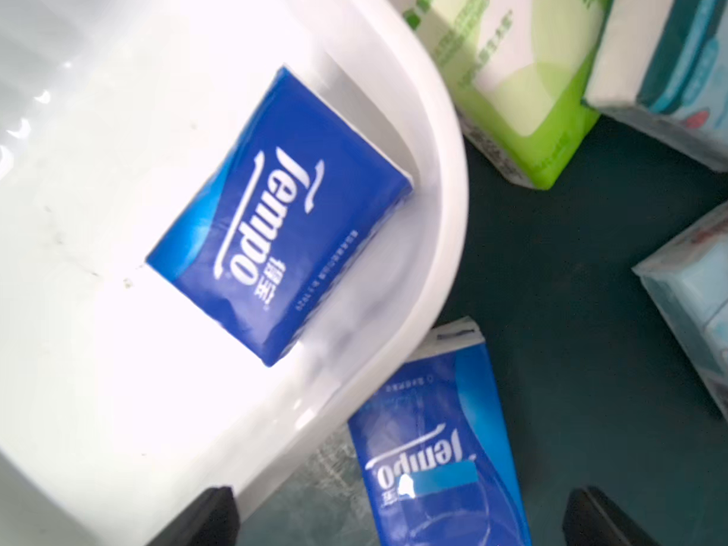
Is it wrong to say that the green pack @ (501, 5) sits right of the dark blue pack @ (282, 215) from the camera's point of view?
=> No.
To swap the dark blue pack @ (282, 215) and the green pack @ (501, 5), which way should someone at the camera slide the dark blue pack @ (282, 215), right or left?
=> Right.
